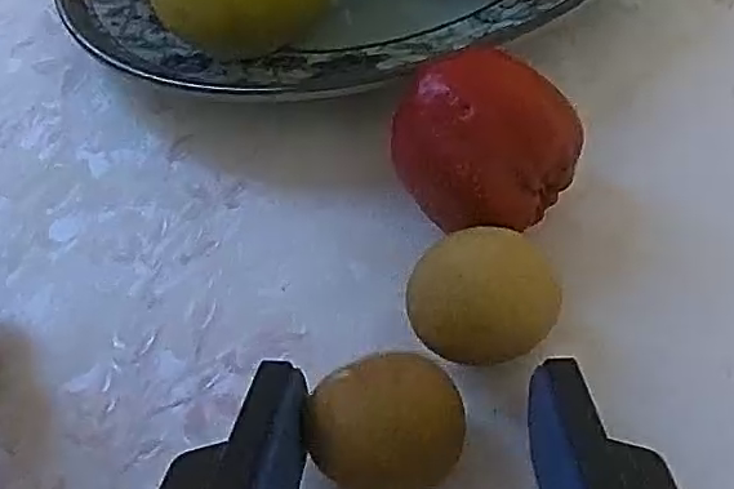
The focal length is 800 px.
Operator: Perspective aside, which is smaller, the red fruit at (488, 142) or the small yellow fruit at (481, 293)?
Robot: the small yellow fruit
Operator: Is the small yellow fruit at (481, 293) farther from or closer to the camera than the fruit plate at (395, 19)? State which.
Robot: closer
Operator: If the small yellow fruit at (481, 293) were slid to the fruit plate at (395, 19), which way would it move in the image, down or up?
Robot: up
